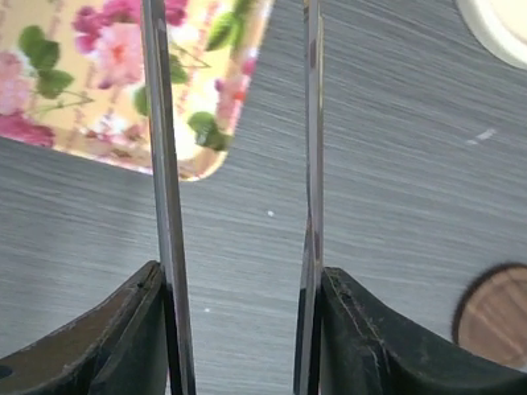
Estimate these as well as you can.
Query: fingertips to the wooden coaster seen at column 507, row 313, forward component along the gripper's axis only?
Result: Approximately 0.108 m.
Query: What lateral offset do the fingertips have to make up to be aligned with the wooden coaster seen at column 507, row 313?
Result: 0.194 m right.
